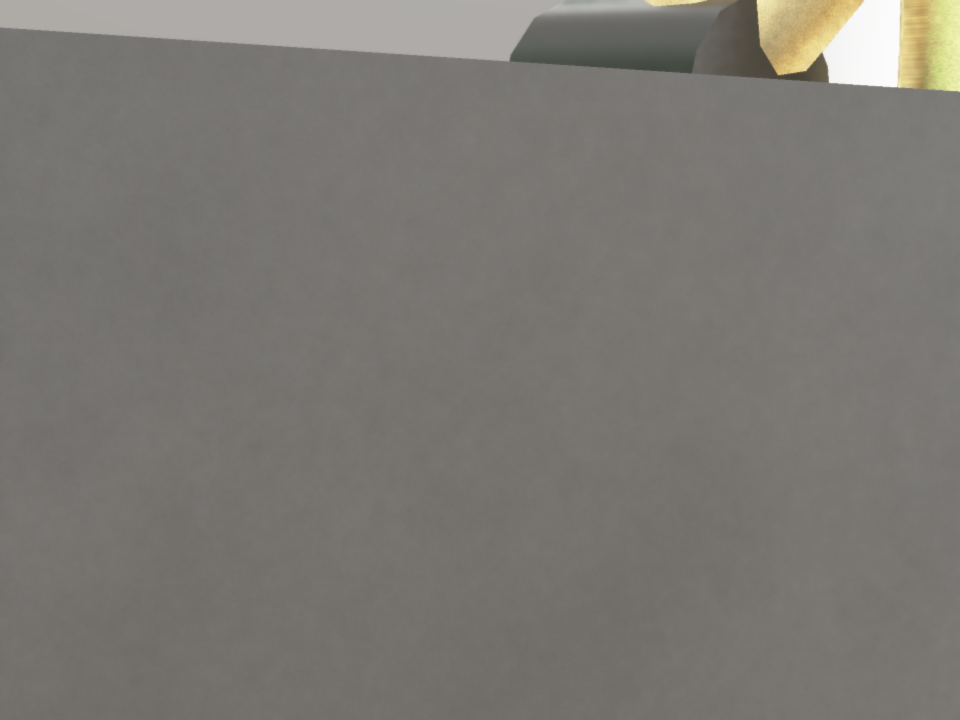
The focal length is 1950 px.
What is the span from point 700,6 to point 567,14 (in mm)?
78

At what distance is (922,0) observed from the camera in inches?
34.35

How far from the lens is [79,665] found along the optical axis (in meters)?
0.430

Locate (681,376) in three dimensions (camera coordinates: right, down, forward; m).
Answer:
(0.052, 0.004, 0.503)

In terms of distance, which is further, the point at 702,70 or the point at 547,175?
the point at 702,70

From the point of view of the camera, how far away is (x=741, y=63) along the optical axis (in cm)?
86.3

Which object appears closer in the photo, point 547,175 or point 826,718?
point 547,175

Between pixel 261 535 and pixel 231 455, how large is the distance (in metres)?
0.020

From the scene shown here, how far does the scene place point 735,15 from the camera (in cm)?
85.7

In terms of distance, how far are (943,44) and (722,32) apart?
100 mm

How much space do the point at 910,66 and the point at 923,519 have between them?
0.384m

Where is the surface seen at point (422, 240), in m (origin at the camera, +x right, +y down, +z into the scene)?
(-0.014, -0.028, 0.461)

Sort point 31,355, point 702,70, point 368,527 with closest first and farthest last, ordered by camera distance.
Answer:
point 31,355, point 368,527, point 702,70

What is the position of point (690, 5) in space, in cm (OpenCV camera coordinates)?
(9.4, -15.8, 87.1)

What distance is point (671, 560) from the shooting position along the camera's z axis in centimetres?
50.8

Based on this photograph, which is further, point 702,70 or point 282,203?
point 702,70

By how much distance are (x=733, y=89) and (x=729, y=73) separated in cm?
36.3

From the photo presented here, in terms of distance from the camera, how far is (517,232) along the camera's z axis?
1.556 ft

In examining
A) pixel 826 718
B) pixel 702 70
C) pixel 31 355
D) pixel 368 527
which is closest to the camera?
pixel 31 355

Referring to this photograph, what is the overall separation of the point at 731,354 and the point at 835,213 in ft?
0.162

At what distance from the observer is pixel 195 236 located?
433mm

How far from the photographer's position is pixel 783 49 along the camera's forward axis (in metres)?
0.876

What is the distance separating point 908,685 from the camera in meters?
0.554
